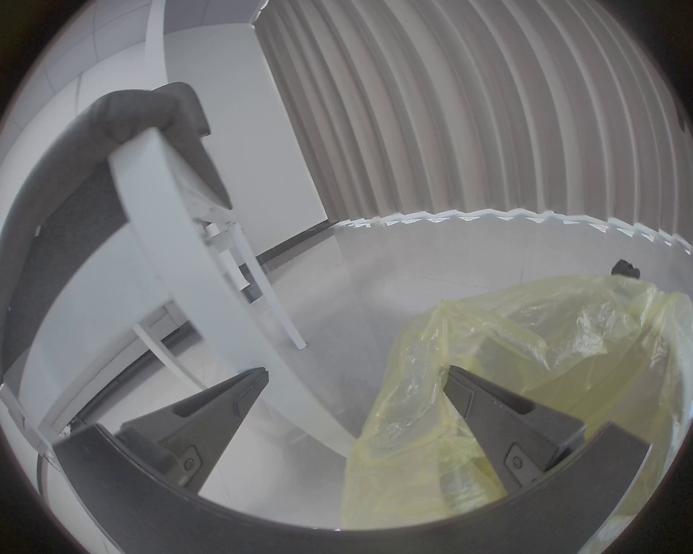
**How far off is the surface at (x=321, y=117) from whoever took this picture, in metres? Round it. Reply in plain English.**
Estimated at 1.3 metres.

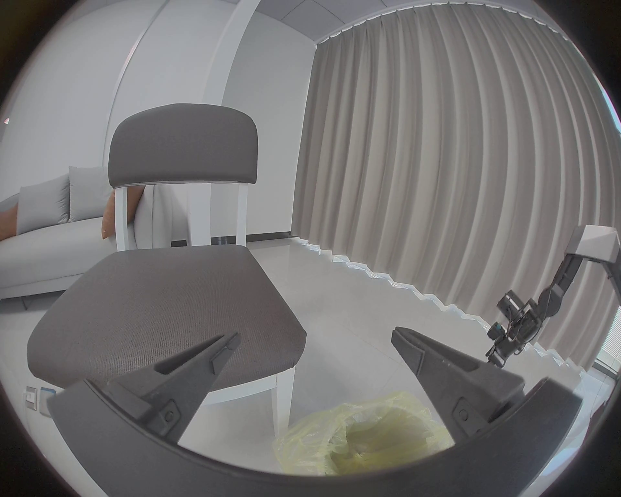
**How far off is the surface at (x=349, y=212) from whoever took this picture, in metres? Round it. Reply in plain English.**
Estimated at 1.5 metres.

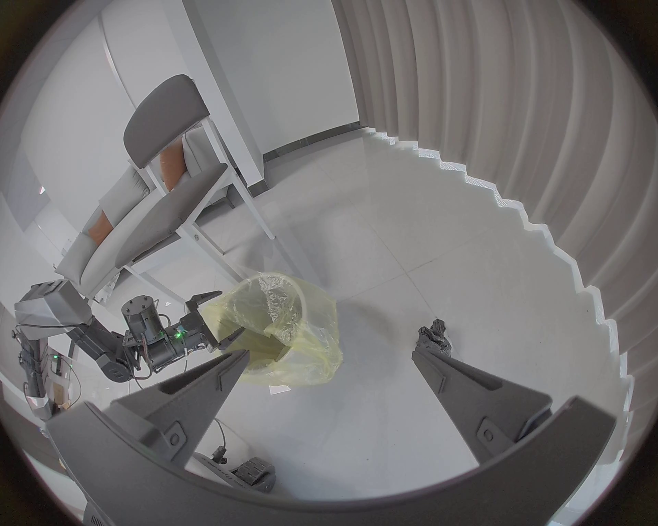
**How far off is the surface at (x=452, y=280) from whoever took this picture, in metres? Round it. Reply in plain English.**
Estimated at 0.5 metres.

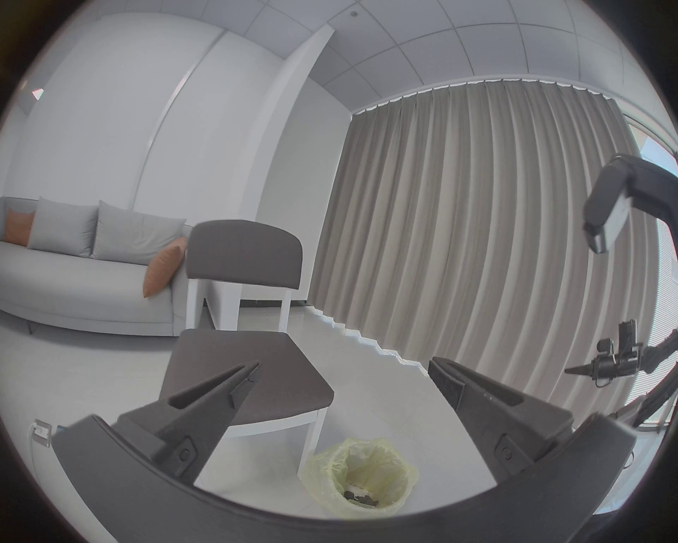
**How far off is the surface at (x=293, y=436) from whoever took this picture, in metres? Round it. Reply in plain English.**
Estimated at 0.6 metres.

